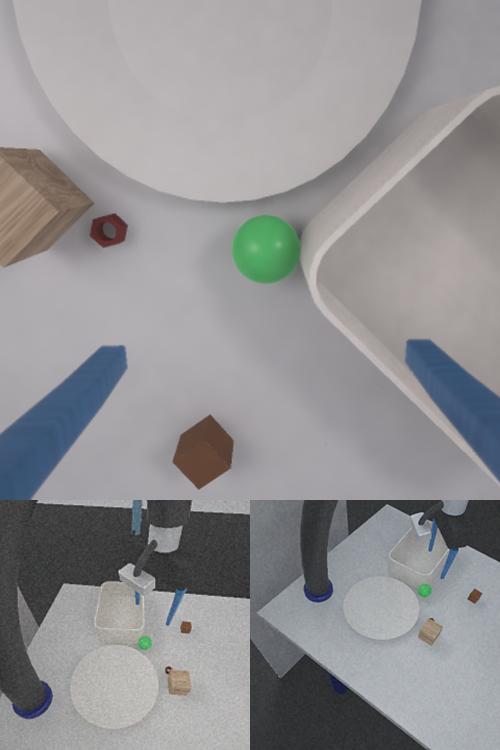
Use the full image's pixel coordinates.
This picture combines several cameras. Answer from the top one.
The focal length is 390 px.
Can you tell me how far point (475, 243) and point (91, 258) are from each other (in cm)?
25.9

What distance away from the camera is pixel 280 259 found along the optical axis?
226mm

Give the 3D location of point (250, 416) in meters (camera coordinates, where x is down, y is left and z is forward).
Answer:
(0.124, -0.001, 0.295)

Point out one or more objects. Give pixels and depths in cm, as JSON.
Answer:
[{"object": "ball", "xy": [266, 249], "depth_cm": 22.4}, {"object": "cube", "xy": [203, 452], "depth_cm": 27.0}, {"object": "nut", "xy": [102, 237], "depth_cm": 26.3}, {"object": "block", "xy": [15, 203], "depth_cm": 22.0}, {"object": "plate", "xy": [219, 85], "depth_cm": 24.2}, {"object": "bin", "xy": [479, 261], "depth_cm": 26.0}]

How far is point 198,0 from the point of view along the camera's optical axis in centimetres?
23.3

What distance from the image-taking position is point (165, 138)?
244 millimetres

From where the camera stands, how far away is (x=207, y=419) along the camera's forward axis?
11.51 inches

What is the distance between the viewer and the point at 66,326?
285 mm

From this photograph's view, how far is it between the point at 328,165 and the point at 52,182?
165 millimetres

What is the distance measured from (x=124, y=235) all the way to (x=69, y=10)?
13.3cm

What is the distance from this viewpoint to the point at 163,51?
0.24 meters

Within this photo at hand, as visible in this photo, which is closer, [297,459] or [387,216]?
[387,216]

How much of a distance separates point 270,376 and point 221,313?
0.06 metres

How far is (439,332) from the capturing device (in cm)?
27.3

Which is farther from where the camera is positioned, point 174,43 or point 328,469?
point 328,469

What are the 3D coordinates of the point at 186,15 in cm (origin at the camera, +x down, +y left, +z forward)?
(-13.8, 3.7, 23.5)

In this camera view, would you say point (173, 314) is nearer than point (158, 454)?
Yes

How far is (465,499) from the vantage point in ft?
1.00
